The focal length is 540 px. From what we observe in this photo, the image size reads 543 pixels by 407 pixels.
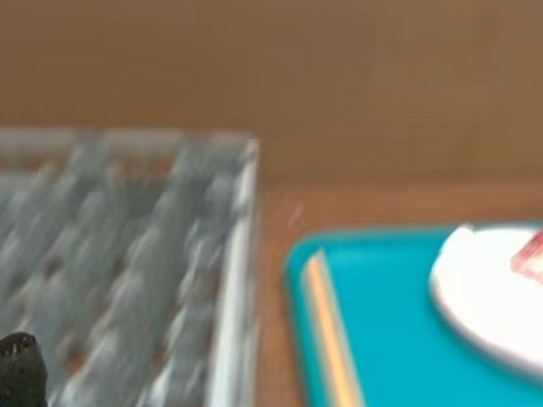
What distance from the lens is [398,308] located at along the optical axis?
0.427 metres

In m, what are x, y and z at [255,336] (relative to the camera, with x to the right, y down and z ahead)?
(-0.010, 0.096, 0.396)

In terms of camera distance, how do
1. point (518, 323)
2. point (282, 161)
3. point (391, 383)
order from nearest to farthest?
point (391, 383), point (518, 323), point (282, 161)

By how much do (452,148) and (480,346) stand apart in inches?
12.72

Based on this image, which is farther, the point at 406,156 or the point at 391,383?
the point at 406,156

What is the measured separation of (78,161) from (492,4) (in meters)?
0.465

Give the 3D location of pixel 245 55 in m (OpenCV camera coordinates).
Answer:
(-0.027, -0.161, 0.580)

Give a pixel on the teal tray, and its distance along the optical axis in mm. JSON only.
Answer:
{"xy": [437, 369], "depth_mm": 367}

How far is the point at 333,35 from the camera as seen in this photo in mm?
576

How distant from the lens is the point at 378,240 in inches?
19.82

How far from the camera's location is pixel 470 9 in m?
0.574

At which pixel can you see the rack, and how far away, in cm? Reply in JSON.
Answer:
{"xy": [5, 272], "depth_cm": 42.6}

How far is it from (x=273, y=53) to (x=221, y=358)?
0.415m

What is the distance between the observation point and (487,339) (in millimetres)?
370

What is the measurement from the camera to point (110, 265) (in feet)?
1.423

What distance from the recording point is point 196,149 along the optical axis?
483 mm

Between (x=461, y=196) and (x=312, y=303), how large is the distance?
285 millimetres

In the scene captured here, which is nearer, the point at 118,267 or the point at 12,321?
the point at 12,321

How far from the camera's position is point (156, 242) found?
0.438 meters
